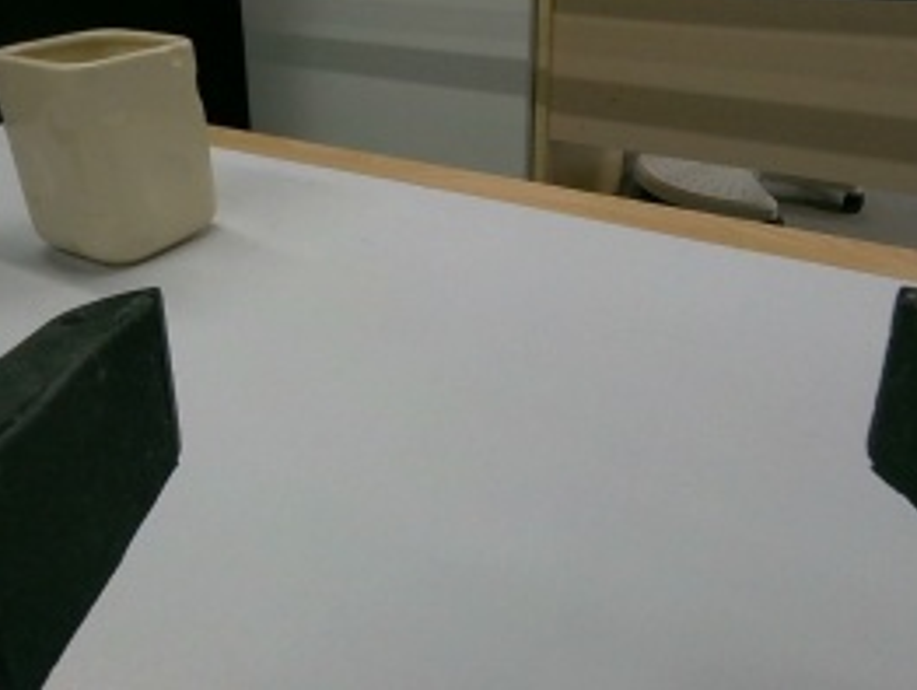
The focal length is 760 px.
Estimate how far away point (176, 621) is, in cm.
20.3
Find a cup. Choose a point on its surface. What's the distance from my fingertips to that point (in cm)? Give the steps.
Where the fingertips would meet: pixel (517, 313), depth ≈ 11.2 cm
Cup: pixel (96, 85), depth ≈ 35.3 cm
Ahead = object depth − fingertip depth = 35.3 − 11.2 = 24.1 cm
Right of the fingertips ≈ -17.7 cm
Down from the fingertips ≈ -9.2 cm
Straight-line distance = √(ahead² + right² + down²) = √(24.1² + (-17.7)² + (-9.2)²) = 31.3 cm
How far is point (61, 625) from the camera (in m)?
0.070
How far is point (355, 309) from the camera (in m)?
0.358
